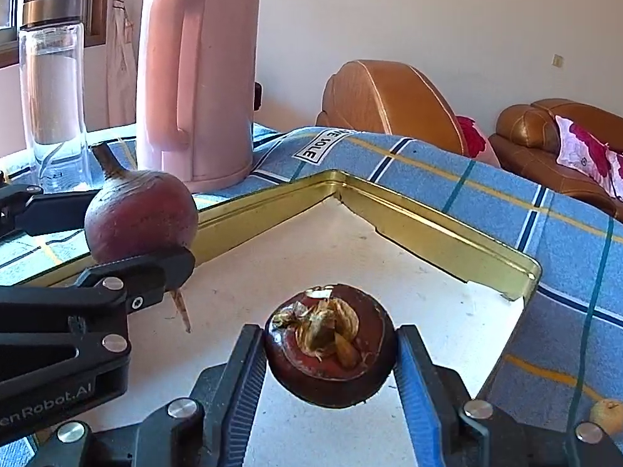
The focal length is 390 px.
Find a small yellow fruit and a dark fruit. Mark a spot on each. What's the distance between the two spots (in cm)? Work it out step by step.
Small yellow fruit: at (608, 413), depth ≈ 16.5 cm
Dark fruit: at (330, 340), depth ≈ 10.5 cm
Gap across the image ≈ 18.4 cm
Depth gap = 16.5 - 10.5 = 6.0 cm
Distance = sqrt(gap across the image^2 + depth gap^2) = sqrt(18.4^2 + 6.0^2) = 19.4 cm
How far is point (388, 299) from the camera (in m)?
0.261
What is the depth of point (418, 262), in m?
0.301
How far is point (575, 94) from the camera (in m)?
2.301
